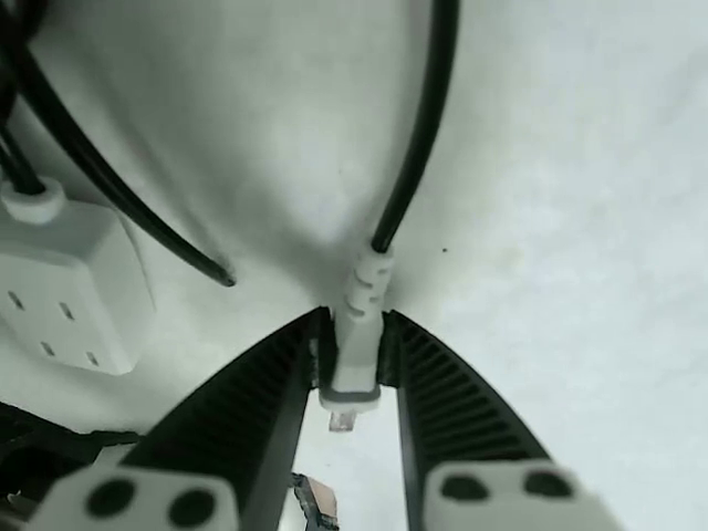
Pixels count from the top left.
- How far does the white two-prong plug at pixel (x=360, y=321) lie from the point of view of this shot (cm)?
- Depth: 11.1 cm.
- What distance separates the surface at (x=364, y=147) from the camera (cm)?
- Close to 9.4 cm.
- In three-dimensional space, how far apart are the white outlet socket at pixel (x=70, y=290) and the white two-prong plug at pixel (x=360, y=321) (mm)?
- About 64 mm, straight-line.
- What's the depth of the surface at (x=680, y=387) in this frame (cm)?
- That's 12.5 cm.
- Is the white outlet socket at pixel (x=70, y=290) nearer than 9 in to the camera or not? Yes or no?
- yes
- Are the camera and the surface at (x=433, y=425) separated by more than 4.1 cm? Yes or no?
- yes
